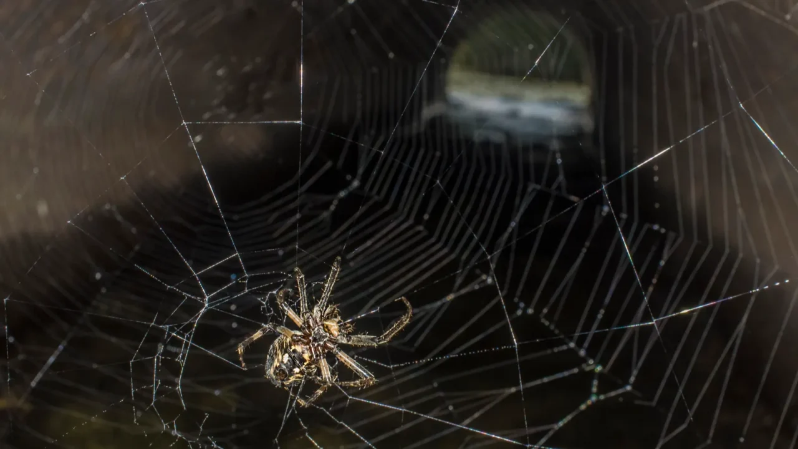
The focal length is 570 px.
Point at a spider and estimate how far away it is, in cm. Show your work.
Location: (318, 340)
Opposite edges: (241, 366), (412, 310)
Size in the image = √((412 − 241)² + (366 − 310)²) = 180 px
Actual size ≈ 2.8 cm
Distance = focal length × actual size / size in the image = 570 × 2.8 / 180 = 8.9 cm
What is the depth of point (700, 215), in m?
0.078
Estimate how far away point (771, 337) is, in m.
0.078
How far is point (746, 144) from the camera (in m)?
0.072
